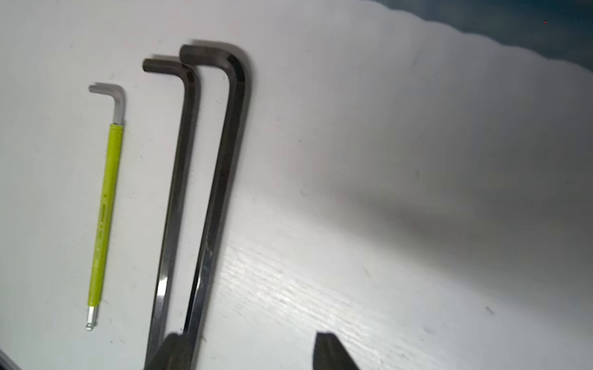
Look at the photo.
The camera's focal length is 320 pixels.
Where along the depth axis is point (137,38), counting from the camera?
19.6 cm
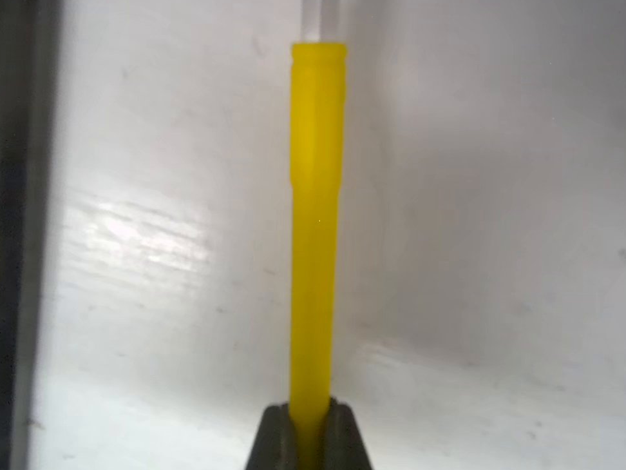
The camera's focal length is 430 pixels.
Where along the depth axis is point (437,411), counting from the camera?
11.8 cm
